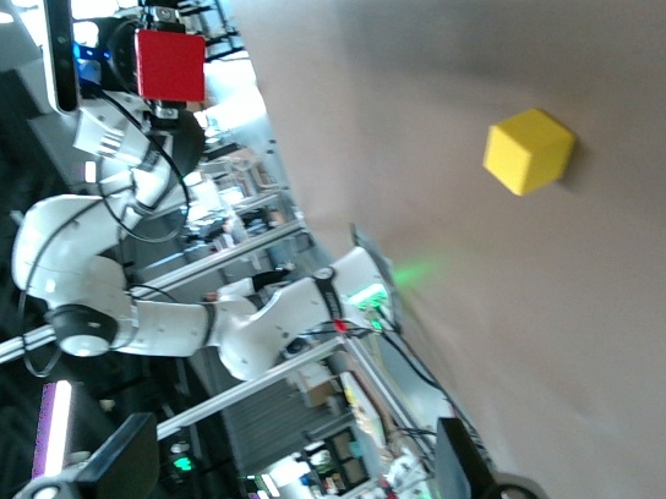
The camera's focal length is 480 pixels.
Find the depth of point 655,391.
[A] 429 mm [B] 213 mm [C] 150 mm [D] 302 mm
A

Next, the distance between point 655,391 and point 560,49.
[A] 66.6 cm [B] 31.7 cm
B

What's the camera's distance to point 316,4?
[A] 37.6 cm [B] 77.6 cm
B

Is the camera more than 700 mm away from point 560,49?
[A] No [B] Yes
A

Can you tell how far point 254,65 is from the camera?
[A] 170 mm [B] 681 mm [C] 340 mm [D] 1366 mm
D

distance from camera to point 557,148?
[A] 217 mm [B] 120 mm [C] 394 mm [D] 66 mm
C

